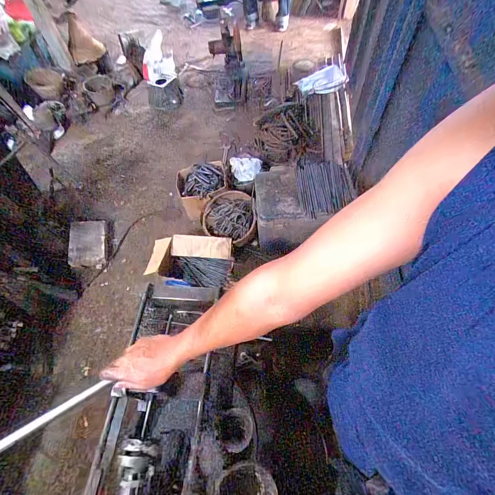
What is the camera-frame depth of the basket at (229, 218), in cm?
163.8
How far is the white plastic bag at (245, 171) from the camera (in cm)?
180.6
